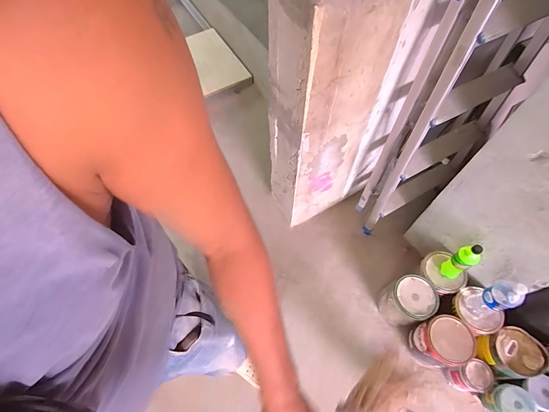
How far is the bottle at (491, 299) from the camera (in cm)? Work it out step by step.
Endpoints: (465, 306), (527, 287)
Real size ≈ 21.0 cm
Size in the image = √((527 - 465)² + (306 - 287)²) = 65 px
Focal length ≈ 310 px
Depth = focal length × real size / size in the image = 310 × 21.0 / 65 = 100.2 cm
